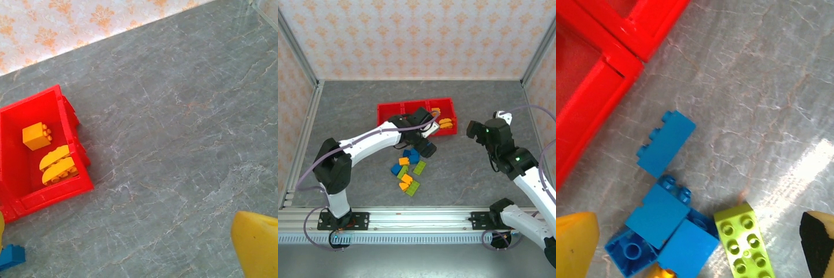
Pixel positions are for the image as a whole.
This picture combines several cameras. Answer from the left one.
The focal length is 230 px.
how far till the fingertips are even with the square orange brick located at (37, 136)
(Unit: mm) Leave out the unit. 289
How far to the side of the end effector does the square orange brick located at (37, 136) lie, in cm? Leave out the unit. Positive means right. -14.1
